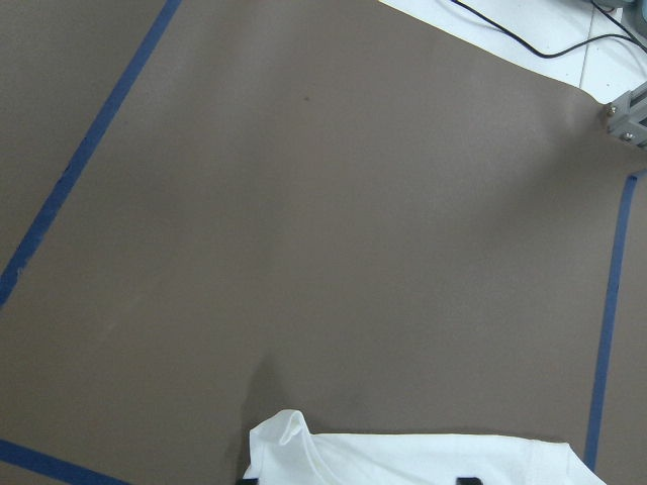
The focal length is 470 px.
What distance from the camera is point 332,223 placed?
33.3 cm

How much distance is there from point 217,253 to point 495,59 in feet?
0.956

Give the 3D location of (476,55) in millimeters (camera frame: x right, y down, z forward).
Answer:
(131, -164, 404)

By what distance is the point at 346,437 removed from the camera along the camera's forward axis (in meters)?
0.295

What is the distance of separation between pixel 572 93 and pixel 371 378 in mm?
308

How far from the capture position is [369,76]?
374mm

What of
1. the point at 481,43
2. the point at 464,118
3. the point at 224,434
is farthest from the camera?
the point at 481,43

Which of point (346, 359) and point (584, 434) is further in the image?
point (584, 434)

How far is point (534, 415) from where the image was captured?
32.6 cm

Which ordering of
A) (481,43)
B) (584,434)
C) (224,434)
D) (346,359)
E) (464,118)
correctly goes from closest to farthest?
(224,434), (346,359), (584,434), (464,118), (481,43)

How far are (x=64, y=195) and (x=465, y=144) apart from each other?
293 millimetres

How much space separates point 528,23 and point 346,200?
1.330 feet

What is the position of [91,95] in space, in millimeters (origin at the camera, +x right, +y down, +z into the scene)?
(-159, -103, 321)

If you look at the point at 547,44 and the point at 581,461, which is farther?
the point at 547,44

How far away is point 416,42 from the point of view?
39.3 centimetres

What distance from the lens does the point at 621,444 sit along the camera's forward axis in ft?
1.098

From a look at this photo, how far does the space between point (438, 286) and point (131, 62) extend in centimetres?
27.1

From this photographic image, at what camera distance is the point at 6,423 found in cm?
26.0

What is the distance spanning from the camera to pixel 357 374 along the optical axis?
1.010 feet

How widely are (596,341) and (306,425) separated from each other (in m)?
0.228

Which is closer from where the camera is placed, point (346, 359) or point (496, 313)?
point (346, 359)

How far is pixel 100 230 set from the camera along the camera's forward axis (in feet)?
0.978

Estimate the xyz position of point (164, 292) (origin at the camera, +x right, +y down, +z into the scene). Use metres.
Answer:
(-0.101, 0.030, 0.296)
